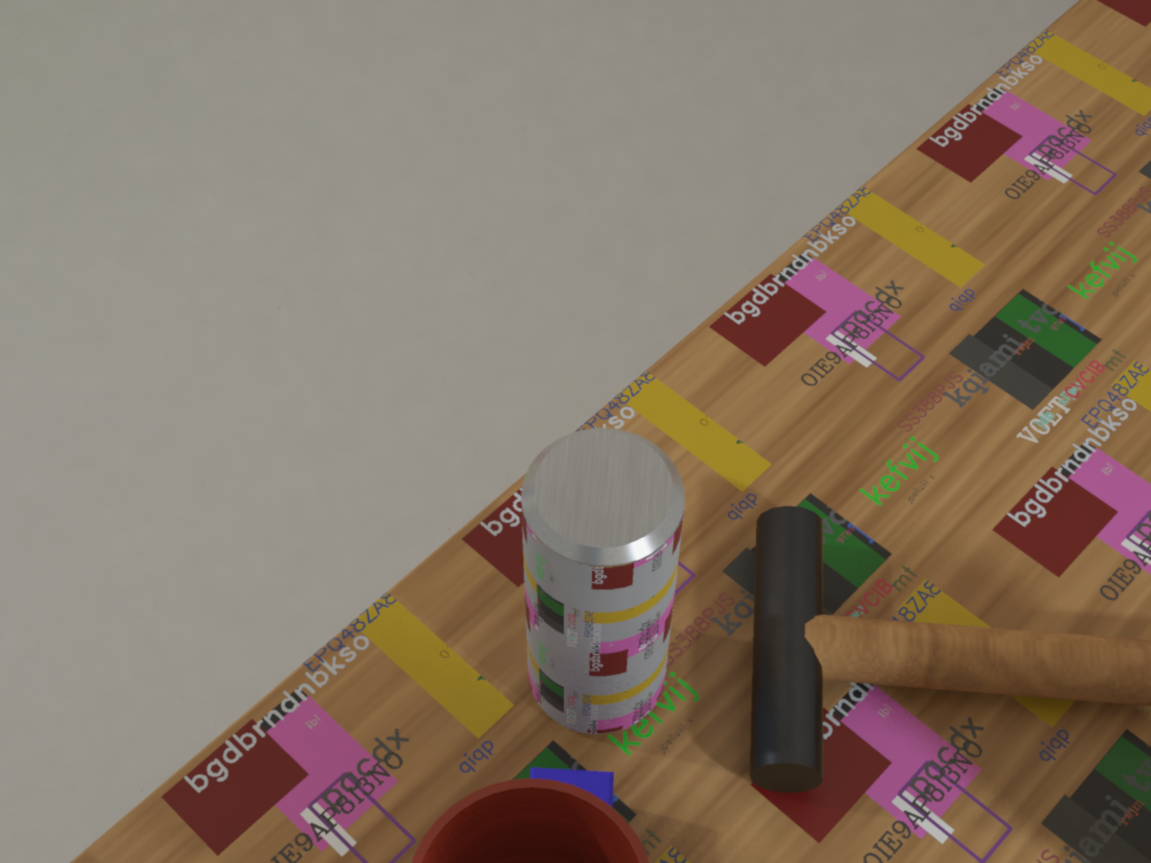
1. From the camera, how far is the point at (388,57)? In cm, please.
About 209 cm.
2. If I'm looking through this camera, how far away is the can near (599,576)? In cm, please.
About 52 cm.
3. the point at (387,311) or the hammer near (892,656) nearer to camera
The hammer near (892,656).
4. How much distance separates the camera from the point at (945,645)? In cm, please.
About 62 cm.
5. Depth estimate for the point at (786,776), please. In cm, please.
About 60 cm.
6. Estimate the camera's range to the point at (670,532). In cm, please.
About 52 cm.
